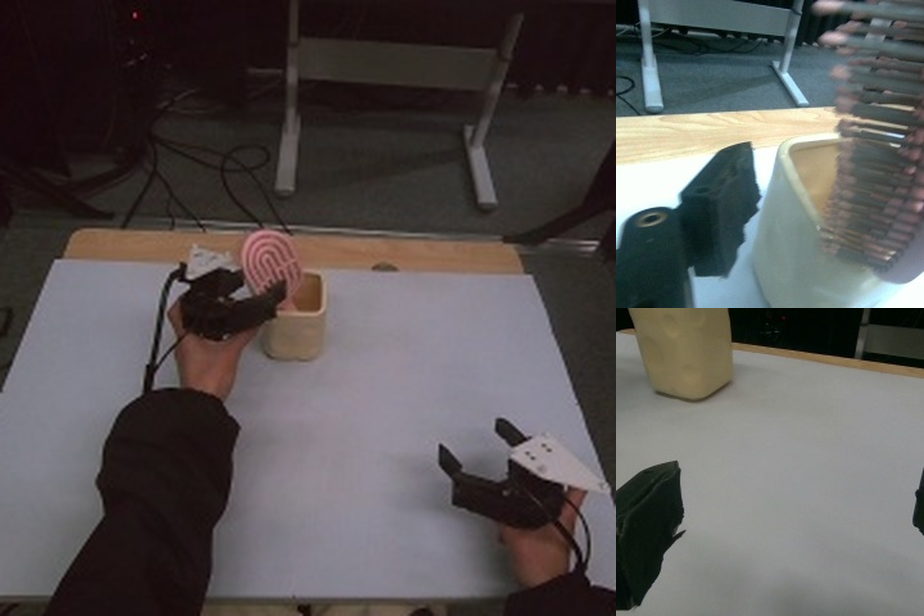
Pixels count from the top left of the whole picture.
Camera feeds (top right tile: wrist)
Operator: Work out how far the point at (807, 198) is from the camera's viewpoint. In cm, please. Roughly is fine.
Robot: 12 cm or so.
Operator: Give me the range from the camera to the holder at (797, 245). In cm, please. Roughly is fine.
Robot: 13 cm.
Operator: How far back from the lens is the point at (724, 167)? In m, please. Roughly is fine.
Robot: Roughly 0.09 m from the viewpoint.
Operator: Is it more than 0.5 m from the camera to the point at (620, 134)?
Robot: no
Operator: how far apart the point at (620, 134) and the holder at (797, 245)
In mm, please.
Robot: roughly 260 mm
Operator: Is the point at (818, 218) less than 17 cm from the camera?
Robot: yes
